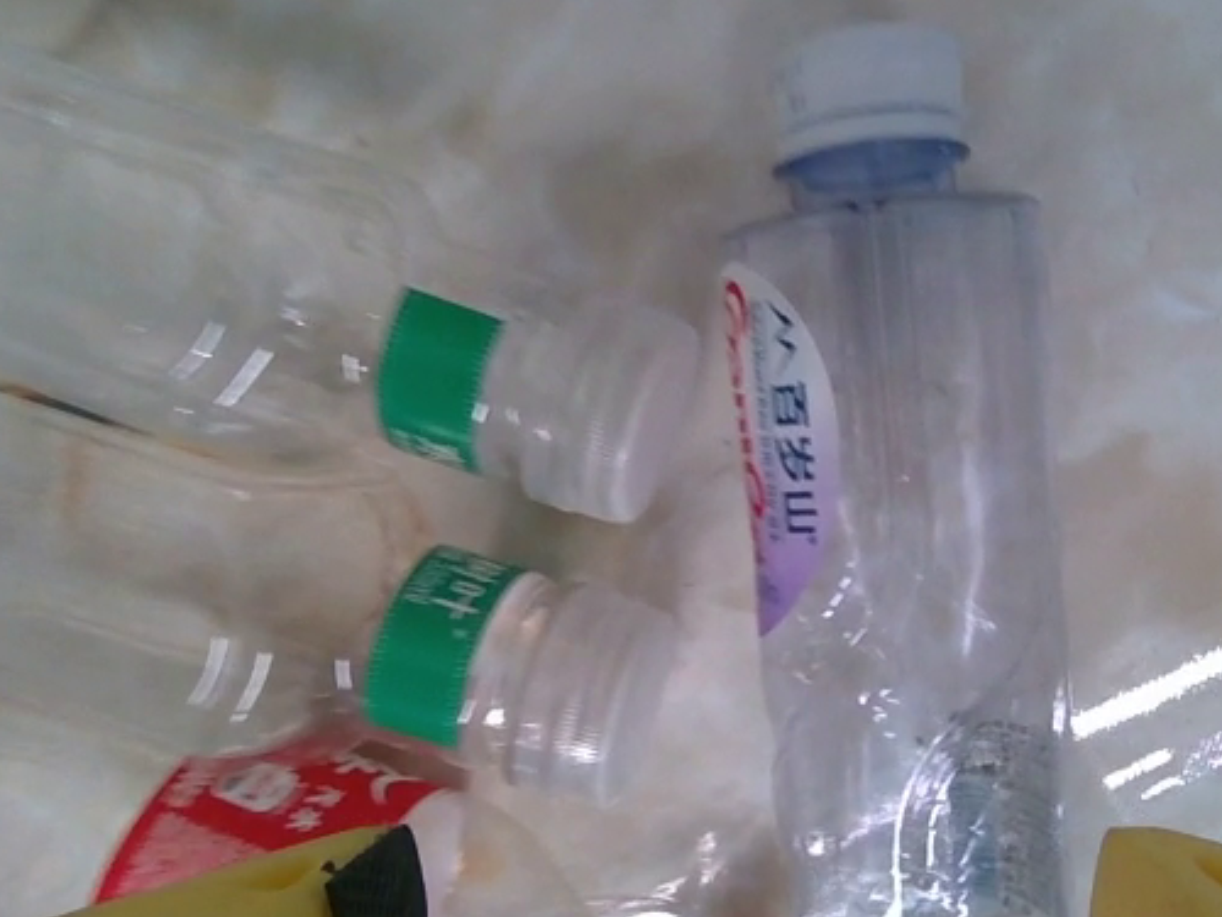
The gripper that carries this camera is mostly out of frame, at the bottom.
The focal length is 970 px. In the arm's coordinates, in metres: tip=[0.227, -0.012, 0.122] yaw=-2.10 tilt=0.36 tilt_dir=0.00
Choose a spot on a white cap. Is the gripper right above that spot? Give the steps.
White cap: pixel (861, 84)
Going straight down, the gripper lands at: (831, 669)
Gap right in the image ≈ 0.004 m
Gap up in the image ≈ 0.093 m
Image right, in the arm's axes = (cos(yaw), sin(yaw)) = (cos(-2.10), sin(-2.10)) = (-0.505, -0.863)
Image up, in the arm's axes = (-sin(yaw), cos(yaw)) = (0.863, -0.505)
Move = gap right × image right + gap up × image up = 0.004 × (-0.505, -0.863) + 0.093 × (0.863, -0.505) = (0.078, -0.050) m
Goal = tip + move = (0.227, -0.012) + (0.078, -0.050) = (0.305, -0.062) m
Length of the move = √(0.078² + (-0.050)²) = 0.093 m
Lined up (within 0.02 m)? 0.093 ≥ 0.02, so no
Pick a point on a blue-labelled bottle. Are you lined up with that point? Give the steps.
Blue-labelled bottle: pixel (883, 306)
Going straight down, the gripper lands at: (831, 669)
Gap right in the image ≈ 0.008 m
Gap up in the image ≈ 0.058 m
Image right, in the arm's axes = (cos(yaw), sin(yaw)) = (cos(-2.10), sin(-2.10)) = (-0.505, -0.863)
Image up, in the arm's axes = (-sin(yaw), cos(yaw)) = (0.863, -0.505)
Move = gap right × image right + gap up × image up = 0.008 × (-0.505, -0.863) + 0.058 × (0.863, -0.505) = (0.046, -0.036) m
Goal = tip + move = (0.227, -0.012) + (0.046, -0.036) = (0.273, -0.048) m
Length of the move = √(0.046² + (-0.036)²) = 0.058 m
Lined up (within 0.02 m)? 0.058 ≥ 0.02, so no
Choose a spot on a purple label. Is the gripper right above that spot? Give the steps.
Purple label: pixel (785, 409)
Going straight down, the gripper lands at: (831, 669)
Gap right in the image ≈ -0.007 m
Gap up in the image ≈ 0.042 m
Image right, in the arm's axes = (cos(yaw), sin(yaw)) = (cos(-2.10), sin(-2.10)) = (-0.505, -0.863)
Image up, in the arm's axes = (-sin(yaw), cos(yaw)) = (0.863, -0.505)
Move = gap right × image right + gap up × image up = -0.007 × (-0.505, -0.863) + 0.042 × (0.863, -0.505) = (0.040, -0.015) m
Goal = tip + move = (0.227, -0.012) + (0.040, -0.015) = (0.267, -0.027) m
Length of the move = √(0.040² + (-0.015)²) = 0.043 m
Lined up (within 0.02 m)? 0.043 ≥ 0.02, so no
